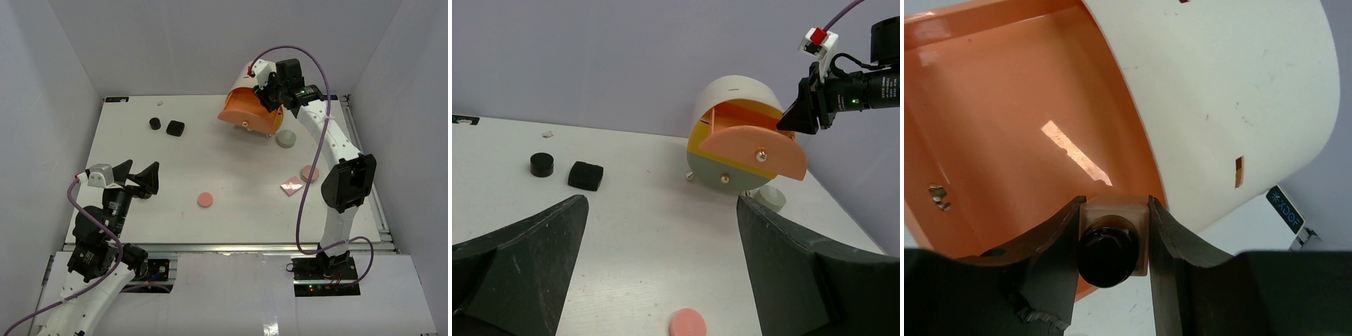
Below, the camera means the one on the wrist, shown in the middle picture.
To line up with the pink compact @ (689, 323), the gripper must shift right.
